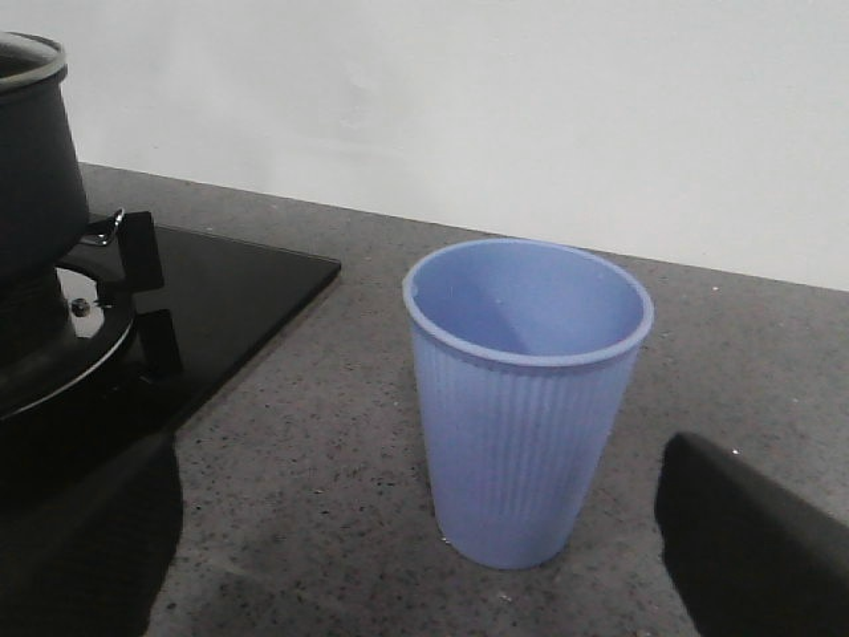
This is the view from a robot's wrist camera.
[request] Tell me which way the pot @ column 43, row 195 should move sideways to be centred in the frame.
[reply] right
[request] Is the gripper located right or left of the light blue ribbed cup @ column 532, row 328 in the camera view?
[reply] left
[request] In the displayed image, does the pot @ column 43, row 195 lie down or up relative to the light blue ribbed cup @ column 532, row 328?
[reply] up
